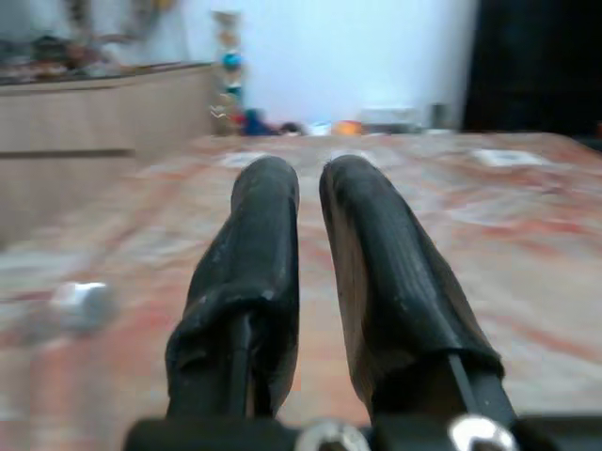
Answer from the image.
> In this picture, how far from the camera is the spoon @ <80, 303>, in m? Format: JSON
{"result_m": 0.325}
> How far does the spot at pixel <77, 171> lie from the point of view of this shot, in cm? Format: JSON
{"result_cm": 98.2}
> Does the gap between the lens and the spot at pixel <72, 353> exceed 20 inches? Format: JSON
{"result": false}
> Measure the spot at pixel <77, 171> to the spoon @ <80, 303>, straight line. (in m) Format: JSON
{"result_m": 0.788}
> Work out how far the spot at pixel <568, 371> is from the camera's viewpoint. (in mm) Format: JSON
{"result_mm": 260}
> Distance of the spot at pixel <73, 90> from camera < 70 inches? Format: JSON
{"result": true}
